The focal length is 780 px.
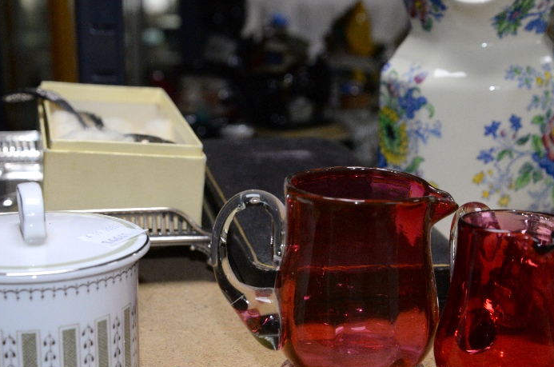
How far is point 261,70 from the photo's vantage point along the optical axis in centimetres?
142

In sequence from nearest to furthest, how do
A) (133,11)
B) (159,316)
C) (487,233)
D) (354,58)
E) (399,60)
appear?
(487,233) → (159,316) → (399,60) → (133,11) → (354,58)

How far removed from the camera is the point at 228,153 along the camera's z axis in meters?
0.82

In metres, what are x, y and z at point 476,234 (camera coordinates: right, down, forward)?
(0.10, 0.03, 0.40)

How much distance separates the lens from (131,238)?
16.9 inches

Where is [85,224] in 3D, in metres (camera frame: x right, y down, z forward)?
(-0.11, 0.02, 0.44)

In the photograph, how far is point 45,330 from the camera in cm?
39

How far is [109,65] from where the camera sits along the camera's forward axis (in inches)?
35.9

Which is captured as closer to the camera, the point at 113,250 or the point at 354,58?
the point at 113,250

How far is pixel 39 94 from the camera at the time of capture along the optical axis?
29.8 inches

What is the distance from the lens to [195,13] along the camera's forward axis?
227 centimetres

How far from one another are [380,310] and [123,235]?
147 mm

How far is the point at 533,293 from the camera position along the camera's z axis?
39 cm

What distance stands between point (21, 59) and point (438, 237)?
1803 millimetres

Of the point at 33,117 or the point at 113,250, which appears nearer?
the point at 113,250

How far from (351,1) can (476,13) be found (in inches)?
71.1

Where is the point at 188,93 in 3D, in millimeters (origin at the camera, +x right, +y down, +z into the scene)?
(-165, -168, 1458)

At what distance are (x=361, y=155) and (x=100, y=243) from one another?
1214mm

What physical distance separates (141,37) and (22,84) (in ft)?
1.31

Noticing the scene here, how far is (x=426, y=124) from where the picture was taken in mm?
701

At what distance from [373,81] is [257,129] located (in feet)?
1.94

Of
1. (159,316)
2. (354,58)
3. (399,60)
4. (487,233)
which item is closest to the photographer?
(487,233)

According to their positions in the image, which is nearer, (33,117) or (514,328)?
(514,328)
